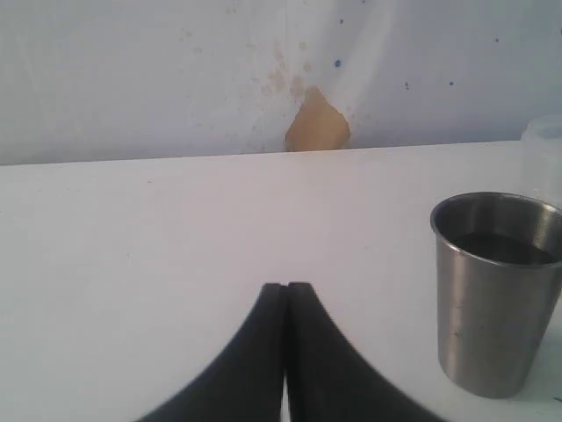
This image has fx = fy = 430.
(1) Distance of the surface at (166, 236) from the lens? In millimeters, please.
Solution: around 508 mm
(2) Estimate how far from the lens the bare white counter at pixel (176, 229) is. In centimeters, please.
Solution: around 52.1 cm
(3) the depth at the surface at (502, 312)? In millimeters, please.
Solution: around 258 mm
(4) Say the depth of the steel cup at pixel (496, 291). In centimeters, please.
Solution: around 25.2 cm
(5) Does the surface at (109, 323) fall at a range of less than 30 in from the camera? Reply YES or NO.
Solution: YES
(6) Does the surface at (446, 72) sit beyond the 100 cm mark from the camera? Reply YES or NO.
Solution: NO
